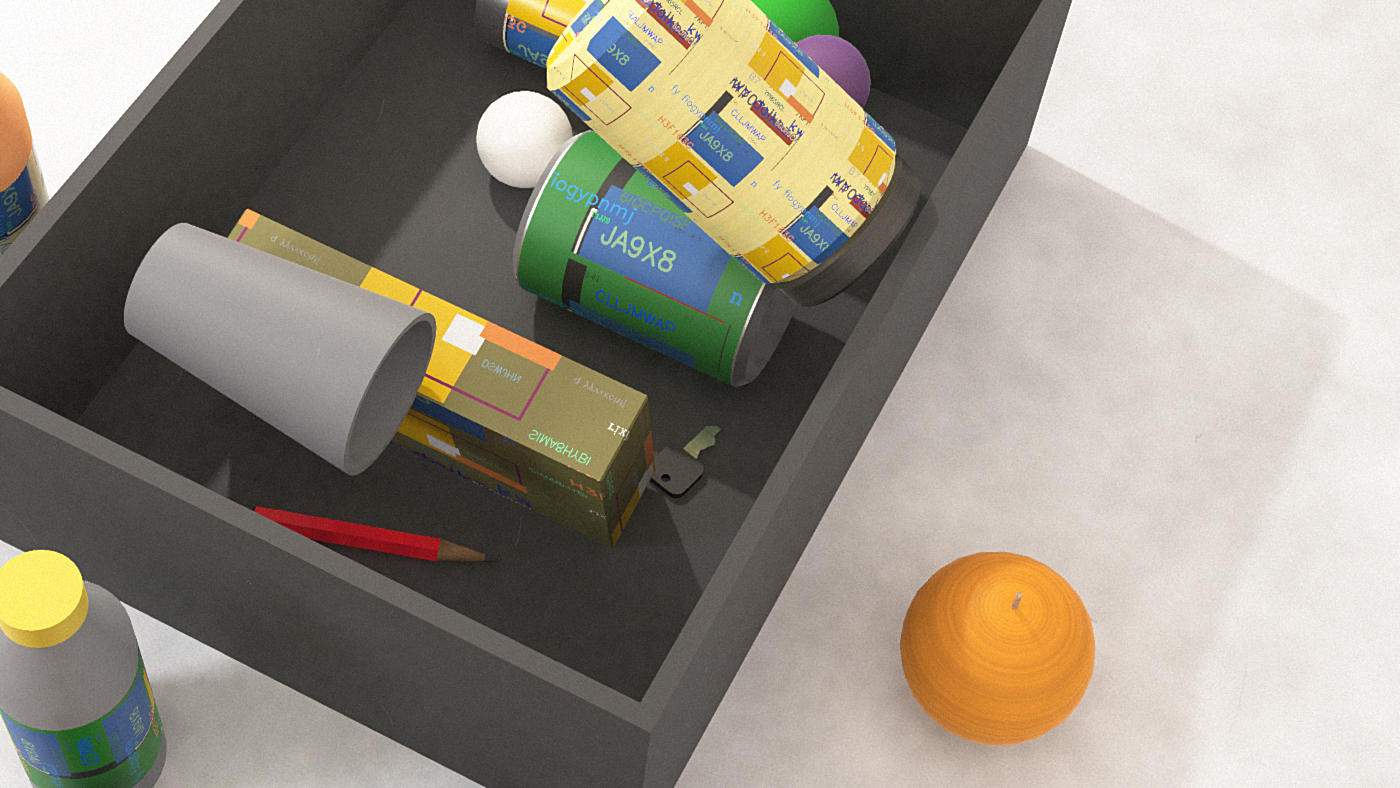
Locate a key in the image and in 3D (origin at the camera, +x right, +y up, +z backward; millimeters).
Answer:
(683, 463), at (-7, -29, -952)

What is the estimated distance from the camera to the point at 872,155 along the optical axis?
0.867 meters

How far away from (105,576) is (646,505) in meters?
0.218

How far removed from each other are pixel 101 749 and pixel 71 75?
0.368 m

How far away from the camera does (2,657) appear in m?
0.771

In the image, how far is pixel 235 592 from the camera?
841 millimetres

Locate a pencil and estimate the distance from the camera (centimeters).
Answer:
(371, 537), 91.6 centimeters

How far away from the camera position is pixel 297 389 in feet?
2.676

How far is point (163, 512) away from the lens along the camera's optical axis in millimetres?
814

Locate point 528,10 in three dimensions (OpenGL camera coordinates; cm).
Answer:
(-7.7, 17.2, -102.2)

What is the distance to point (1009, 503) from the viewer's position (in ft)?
3.154

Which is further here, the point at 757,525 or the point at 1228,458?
the point at 1228,458

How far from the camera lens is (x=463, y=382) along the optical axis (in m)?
0.873

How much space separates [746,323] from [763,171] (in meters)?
0.091

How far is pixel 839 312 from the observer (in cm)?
100.4

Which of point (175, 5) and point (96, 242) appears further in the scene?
point (175, 5)

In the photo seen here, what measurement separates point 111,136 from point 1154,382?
1.487ft

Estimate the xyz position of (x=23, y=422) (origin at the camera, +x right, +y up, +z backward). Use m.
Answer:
(-0.241, -0.010, -0.810)

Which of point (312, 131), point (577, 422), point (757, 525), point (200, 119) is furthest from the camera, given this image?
point (312, 131)
